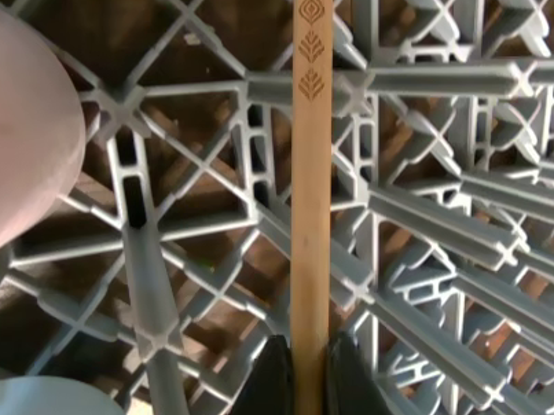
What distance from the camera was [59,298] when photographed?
0.547 ft

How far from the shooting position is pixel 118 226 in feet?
0.552

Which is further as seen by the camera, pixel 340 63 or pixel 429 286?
pixel 429 286

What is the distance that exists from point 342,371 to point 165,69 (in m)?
0.131

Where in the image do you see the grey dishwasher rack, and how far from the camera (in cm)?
(518, 198), 19.0 cm

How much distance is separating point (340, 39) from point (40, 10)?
10.6 centimetres

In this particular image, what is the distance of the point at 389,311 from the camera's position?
0.203m

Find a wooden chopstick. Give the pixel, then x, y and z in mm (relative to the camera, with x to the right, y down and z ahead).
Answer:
(309,169), at (6, -7, 85)

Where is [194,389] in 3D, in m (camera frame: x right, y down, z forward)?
(-0.038, 0.084, 0.207)

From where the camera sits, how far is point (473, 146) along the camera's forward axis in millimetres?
214

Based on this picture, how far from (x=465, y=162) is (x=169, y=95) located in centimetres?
14.3

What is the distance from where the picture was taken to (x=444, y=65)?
140 mm

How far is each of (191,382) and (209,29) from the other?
0.152 m

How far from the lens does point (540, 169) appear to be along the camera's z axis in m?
0.231

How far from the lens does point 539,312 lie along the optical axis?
0.631 ft

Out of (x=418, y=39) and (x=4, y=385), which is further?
(x=418, y=39)

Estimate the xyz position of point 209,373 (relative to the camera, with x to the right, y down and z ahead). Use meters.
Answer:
(-0.030, 0.074, 0.199)

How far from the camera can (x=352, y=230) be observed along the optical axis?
0.203 meters

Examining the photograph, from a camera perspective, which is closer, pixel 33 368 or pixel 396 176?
pixel 33 368
